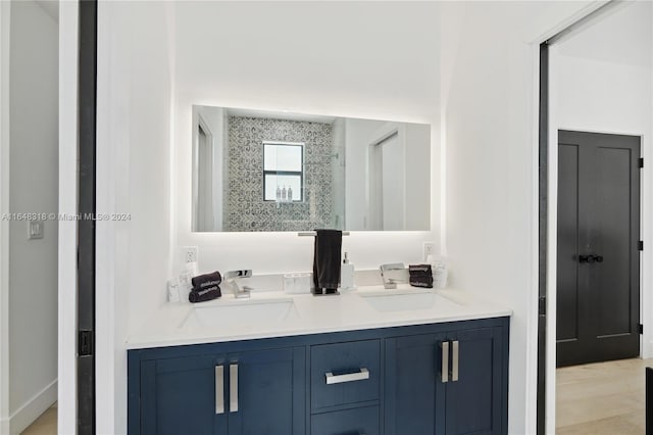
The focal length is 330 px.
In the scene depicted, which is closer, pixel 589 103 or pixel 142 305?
pixel 142 305

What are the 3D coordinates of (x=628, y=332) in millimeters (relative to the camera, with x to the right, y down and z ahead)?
(2663, 1014, 2885)

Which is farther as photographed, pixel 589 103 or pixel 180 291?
pixel 589 103

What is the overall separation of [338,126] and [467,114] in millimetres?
770

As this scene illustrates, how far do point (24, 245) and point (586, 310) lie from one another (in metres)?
3.69

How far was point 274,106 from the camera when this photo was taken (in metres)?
1.98

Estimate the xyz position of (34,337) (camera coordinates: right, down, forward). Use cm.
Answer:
(-99, 41, 111)

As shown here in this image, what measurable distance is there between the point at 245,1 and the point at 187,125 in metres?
0.81

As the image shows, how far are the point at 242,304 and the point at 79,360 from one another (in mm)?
778

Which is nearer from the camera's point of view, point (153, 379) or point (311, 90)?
point (153, 379)

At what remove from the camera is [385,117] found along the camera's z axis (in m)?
2.16

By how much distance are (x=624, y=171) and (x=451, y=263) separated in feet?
6.88

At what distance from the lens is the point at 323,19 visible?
2.06 meters

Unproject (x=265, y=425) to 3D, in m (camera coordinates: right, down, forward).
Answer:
(-0.24, 0.82, 1.29)

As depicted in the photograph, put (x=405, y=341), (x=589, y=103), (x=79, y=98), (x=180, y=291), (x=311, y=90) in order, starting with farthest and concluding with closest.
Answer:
(x=589, y=103) > (x=311, y=90) > (x=180, y=291) > (x=405, y=341) > (x=79, y=98)

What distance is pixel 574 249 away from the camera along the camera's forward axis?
2.74 m

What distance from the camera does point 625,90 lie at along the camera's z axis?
294 centimetres

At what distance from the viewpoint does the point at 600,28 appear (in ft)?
7.72

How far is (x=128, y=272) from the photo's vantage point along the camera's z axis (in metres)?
1.18

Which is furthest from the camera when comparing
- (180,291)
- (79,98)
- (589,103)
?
(589,103)

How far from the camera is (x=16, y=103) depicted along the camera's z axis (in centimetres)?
106

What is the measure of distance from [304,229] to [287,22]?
4.15 ft

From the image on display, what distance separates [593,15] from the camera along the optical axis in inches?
49.5
